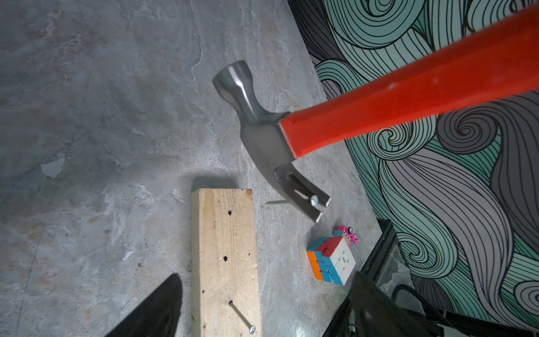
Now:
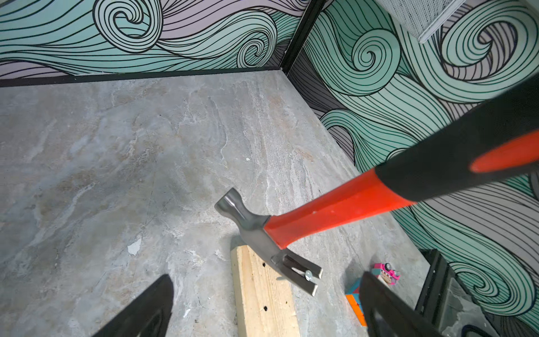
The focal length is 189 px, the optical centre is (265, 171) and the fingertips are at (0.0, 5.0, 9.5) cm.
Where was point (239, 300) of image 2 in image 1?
[195, 248]
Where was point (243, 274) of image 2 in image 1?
[203, 220]
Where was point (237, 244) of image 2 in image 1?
[201, 186]
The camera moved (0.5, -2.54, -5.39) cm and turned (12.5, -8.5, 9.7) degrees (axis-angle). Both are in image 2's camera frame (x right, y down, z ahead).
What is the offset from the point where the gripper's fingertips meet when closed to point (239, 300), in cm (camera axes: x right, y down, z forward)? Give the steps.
Match in image 1: (195, 248)
Lens distortion: small
With the camera's turn undone = (195, 248) rotated by (-12.5, 8.5, -9.7) degrees = (237, 307)
Disparity in y = 307 - 300 = 7 px, too small to triangulate
Depth by eye ~ 26.7 cm
Right of the camera ~ -3.7 cm
Down from the camera ~ 17.0 cm
Offset = (right, down, depth) - fingertips = (-3.7, 17.0, 26.7) - (0.0, 5.0, 9.5) = (-3.7, 12.0, 17.2) cm
If I closed now, would that point be between the fingertips? no
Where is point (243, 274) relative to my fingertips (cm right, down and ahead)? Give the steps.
Match in image 1: (203, 220)
Lens distortion: small
With the camera's turn undone = (203, 220) rotated by (-12.5, 8.5, -9.7) degrees = (242, 273)
Disparity in x = 242 - 243 = -1 px, too small to triangulate
Depth by eye ~ 27.2 cm
Right of the camera ~ -3.2 cm
Down from the camera ~ 13.7 cm
Offset = (right, down, depth) - fingertips = (-3.2, 13.7, 27.2) - (0.0, 5.0, 9.5) = (-3.2, 8.7, 17.7) cm
If I closed now, would that point be between the fingertips? no
